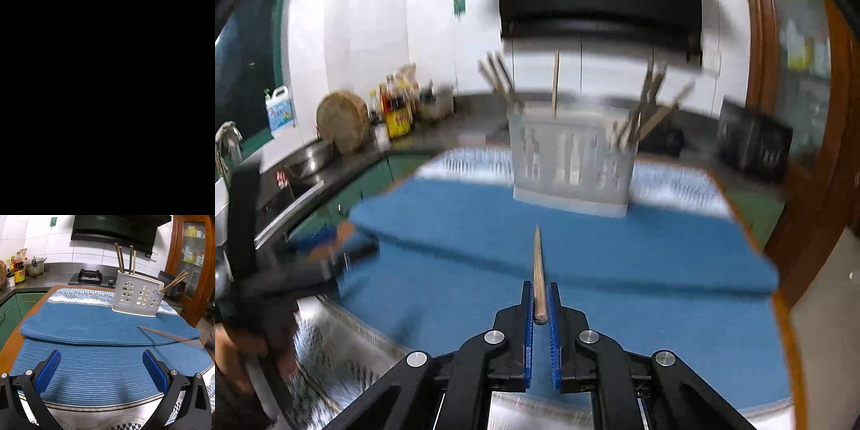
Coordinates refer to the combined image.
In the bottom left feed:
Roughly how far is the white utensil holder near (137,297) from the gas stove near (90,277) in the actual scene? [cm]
58.8 cm
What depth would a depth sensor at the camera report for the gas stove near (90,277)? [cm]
78.8 cm
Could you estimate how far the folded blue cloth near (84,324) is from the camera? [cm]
28.3 cm
